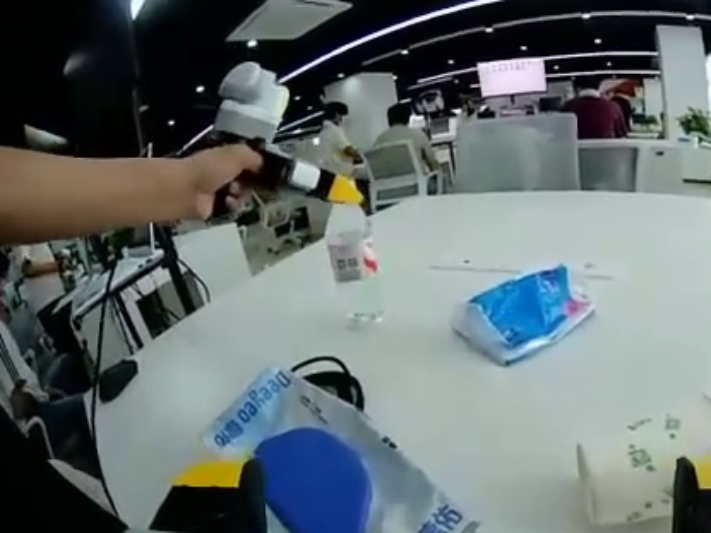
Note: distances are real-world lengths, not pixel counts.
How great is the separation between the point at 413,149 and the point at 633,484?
262.6 centimetres

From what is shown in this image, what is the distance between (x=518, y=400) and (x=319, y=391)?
0.17 m

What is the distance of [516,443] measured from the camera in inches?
8.91

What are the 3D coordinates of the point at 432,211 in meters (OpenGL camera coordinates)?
(0.220, 0.161, -1.033)

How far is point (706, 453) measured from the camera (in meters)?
0.10

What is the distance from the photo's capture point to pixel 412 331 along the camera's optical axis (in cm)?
43.0

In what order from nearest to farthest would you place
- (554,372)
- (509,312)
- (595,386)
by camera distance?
(595,386) → (554,372) → (509,312)

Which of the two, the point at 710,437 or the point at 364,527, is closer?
the point at 710,437

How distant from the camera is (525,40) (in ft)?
15.12

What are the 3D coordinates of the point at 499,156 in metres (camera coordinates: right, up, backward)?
(0.482, 0.396, -1.160)

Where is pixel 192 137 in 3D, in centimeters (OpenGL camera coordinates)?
(-317.1, 237.6, -602.5)

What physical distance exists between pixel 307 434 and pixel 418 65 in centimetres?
661.0

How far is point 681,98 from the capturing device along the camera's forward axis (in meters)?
2.98

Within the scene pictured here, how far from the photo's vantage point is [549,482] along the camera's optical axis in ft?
0.60

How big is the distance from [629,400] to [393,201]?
2.64m

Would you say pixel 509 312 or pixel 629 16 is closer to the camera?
pixel 509 312

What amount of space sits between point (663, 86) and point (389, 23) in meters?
3.72

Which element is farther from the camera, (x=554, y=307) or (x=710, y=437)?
(x=554, y=307)

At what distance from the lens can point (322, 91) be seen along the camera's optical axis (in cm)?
586.2

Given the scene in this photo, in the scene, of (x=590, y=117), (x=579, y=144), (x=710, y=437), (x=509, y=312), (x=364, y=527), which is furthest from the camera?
(x=590, y=117)

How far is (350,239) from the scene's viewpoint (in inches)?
16.82

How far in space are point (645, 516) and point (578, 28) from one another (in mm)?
5949

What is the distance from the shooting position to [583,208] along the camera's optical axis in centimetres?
74.3
